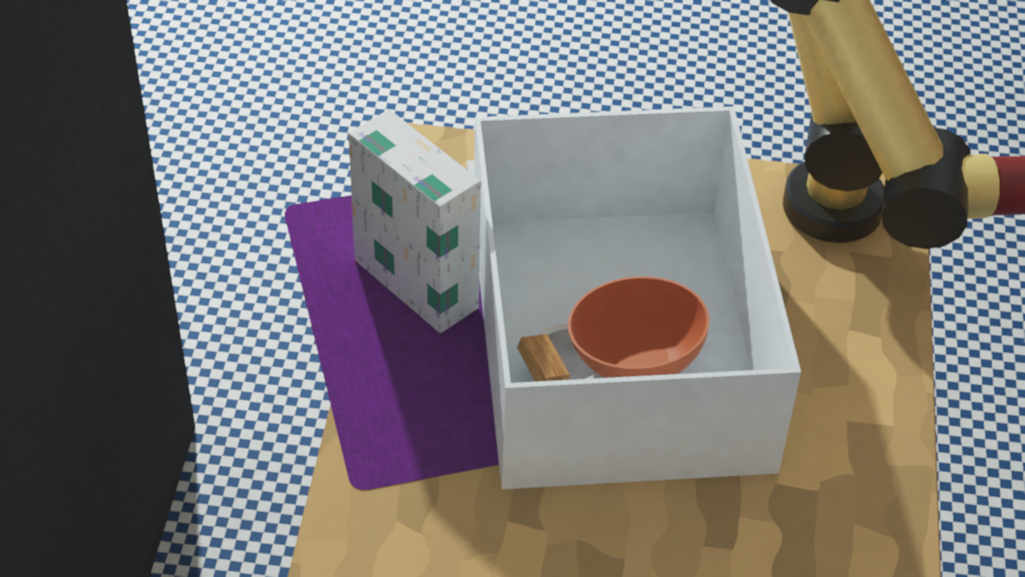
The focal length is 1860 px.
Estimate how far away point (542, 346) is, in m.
2.046
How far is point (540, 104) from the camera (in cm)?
344.6
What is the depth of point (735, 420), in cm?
192.6
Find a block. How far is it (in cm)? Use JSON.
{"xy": [542, 358], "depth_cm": 203.3}
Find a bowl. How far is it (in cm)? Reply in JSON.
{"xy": [639, 327], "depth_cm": 209.2}
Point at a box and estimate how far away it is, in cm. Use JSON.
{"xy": [416, 219], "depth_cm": 202.8}
